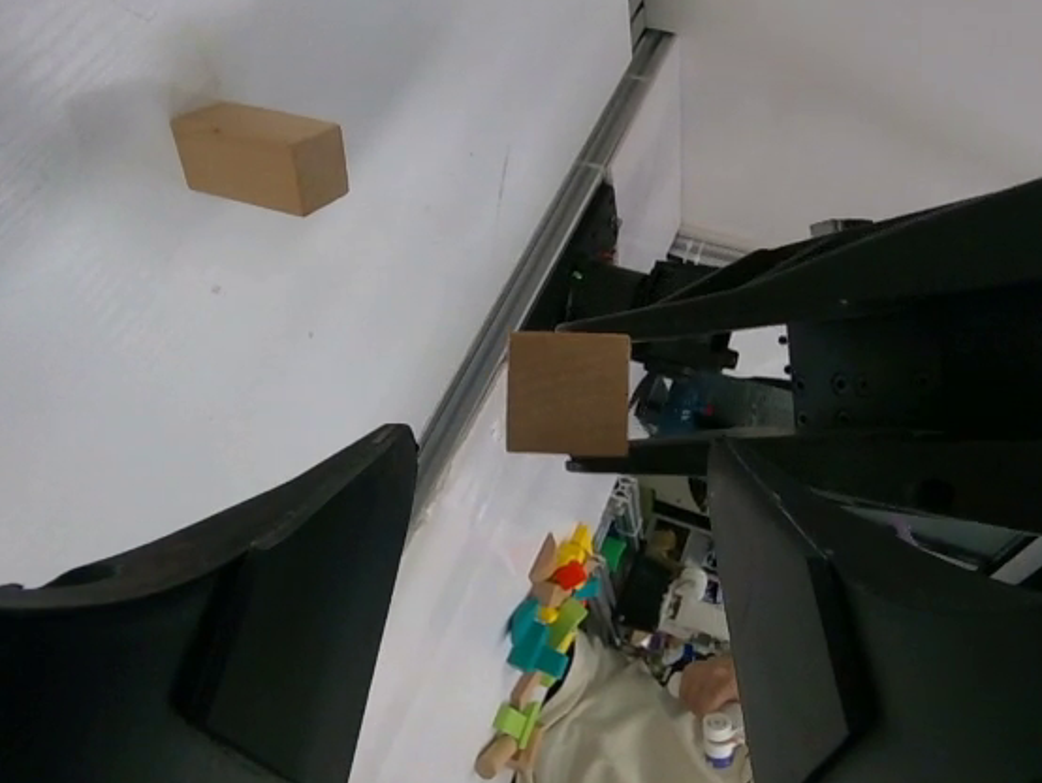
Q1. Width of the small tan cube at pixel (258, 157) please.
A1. Just about 3 centimeters.

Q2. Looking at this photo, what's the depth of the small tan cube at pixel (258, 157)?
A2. Maybe 23 centimeters.

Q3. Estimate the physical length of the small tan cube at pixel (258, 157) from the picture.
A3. Roughly 6 centimeters.

